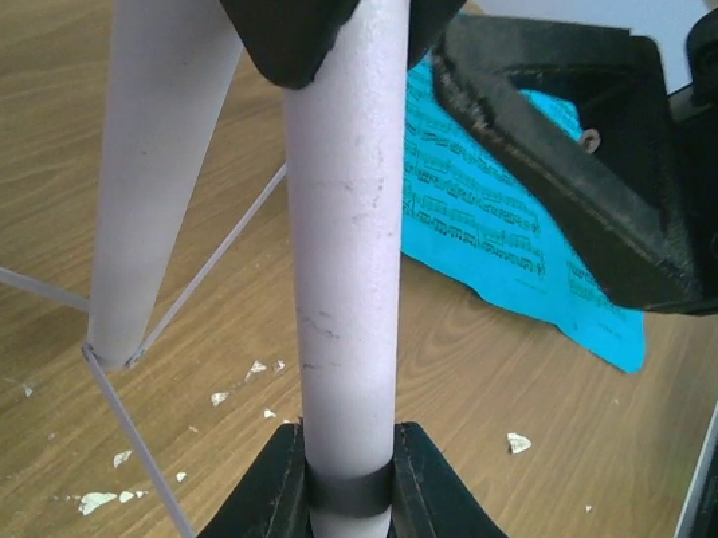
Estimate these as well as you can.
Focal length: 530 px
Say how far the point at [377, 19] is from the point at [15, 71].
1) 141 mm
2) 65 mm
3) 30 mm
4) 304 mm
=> 4)
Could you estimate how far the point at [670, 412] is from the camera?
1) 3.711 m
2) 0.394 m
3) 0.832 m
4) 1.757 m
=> 2)
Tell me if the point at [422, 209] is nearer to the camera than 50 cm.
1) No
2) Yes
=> 2)
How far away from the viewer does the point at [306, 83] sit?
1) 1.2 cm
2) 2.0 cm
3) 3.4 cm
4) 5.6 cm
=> 4)
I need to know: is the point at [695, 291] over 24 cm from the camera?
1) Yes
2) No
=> 2)
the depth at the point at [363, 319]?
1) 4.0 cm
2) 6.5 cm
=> 2)
